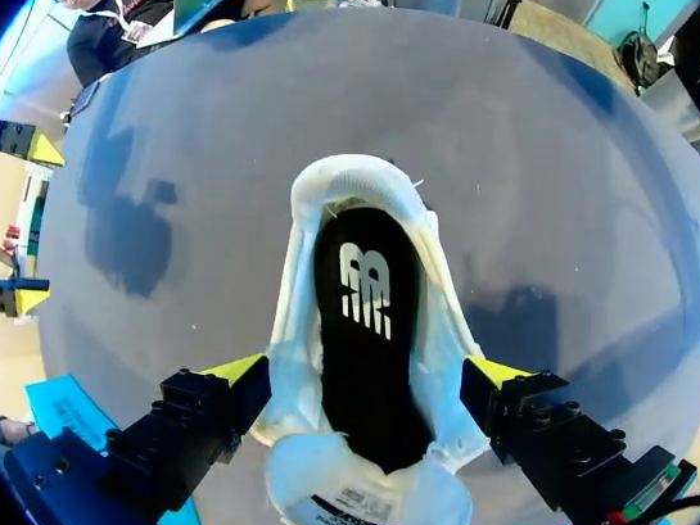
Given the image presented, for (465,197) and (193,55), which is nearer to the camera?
(465,197)

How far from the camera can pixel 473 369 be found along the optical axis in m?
0.09

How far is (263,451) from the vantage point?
21.1 cm

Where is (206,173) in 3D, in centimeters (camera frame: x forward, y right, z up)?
(23.5, -14.5, 8.7)

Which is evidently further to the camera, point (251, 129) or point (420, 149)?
point (251, 129)

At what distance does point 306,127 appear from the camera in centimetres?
22.1

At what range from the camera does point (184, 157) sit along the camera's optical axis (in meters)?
0.24

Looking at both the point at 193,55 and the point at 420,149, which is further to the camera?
the point at 193,55

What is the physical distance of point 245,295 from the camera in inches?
8.67

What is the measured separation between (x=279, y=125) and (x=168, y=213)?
149mm

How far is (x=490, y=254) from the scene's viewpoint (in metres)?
0.19

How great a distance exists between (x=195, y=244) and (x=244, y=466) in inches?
9.36

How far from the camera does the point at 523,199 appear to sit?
0.19 metres

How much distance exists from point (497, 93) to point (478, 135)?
0.06 metres

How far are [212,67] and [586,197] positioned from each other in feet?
1.47

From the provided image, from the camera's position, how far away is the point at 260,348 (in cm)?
21.6

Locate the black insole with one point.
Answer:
(362, 330)

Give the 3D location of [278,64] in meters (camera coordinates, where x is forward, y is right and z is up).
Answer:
(0.232, -0.082, 0.214)
